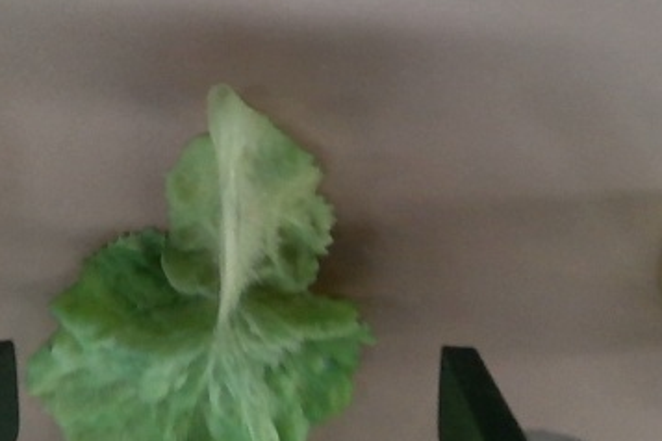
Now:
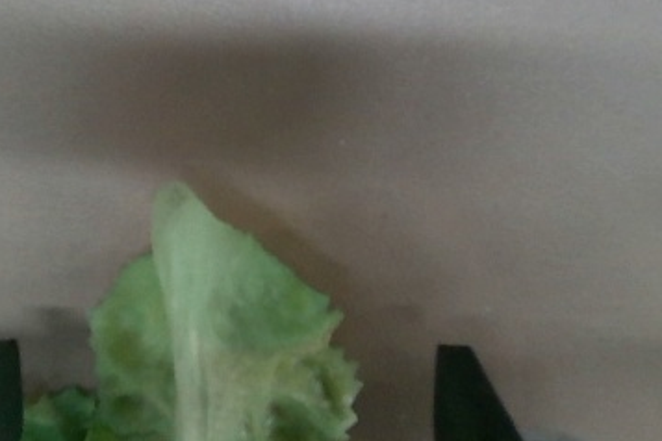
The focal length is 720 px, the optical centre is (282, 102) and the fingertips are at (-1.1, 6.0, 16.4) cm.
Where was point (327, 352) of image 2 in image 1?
[313, 197]
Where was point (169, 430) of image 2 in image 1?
[215, 246]
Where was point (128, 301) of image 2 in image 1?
[189, 165]
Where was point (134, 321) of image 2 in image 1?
[193, 178]
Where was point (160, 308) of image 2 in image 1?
[211, 163]
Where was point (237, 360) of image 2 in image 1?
[257, 193]
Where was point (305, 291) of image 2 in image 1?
[298, 151]
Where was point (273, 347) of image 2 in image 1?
[279, 186]
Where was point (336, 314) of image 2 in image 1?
[318, 169]
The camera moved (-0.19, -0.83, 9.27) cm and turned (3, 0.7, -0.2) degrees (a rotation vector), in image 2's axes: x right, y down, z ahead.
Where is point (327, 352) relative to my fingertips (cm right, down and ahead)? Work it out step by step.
Same point in image 1: (313, 197)
Lens distortion: small
Without the rotation = (313, 197) rotated by (-3, -0.7, 0.2) degrees = (304, 236)
Disparity in y = 236 - 352 = -116 px
Pixels from centre = 236 - 102 = 134 px
Depth = (focal length · move down - pixels from centre · move ahead) / disparity = (720 · (-0.83) - 134 · 9.27) / (-116) = (-597.6 - 1242.18) / (-116) = -1839.78 / (-116) = 15.9 cm
Right of the camera = (x - centre x) · depth / focal length = (327 - 282) · 15.9 / 720 = 1.0 cm
Down from the camera = (y - centre y) · depth / focal length = (352 - 102) · 15.9 / 720 = 5.5 cm
From the fingertips = (right, down, depth) - fingertips = (1.0, 5.5, 15.9) - (-1.1, 6.0, 16.4) = (2.1, -0.5, -0.5) cm
Would closing now pinch that exact spot? maybe
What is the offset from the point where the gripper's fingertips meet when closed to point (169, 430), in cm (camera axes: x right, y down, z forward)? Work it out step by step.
Same point in image 1: (215, 246)
Lens distortion: small
Without the rotation = (215, 246) rotated by (-3, -0.7, 0.2) degrees = (205, 286)
Disparity in y = 286 - 430 = -144 px
Pixels from centre = 286 - 102 = 184 px
Depth = (focal length · move down - pixels from centre · move ahead) / disparity = (720 · (-0.83) - 184 · 9.27) / (-144) = (-597.6 - 1705.68) / (-144) = -2303.28 / (-144) = 16.0 cm
Right of the camera = (x - centre x) · depth / focal length = (169 - 282) · 16.0 / 720 = -2.5 cm
Down from the camera = (y - centre y) · depth / focal length = (430 - 102) · 16.0 / 720 = 7.3 cm
From the fingertips = (right, down, depth) - fingertips = (-2.5, 7.3, 16.0) - (-1.1, 6.0, 16.4) = (-1.4, 1.3, -0.4) cm
Would closing now pinch that exact spot? maybe
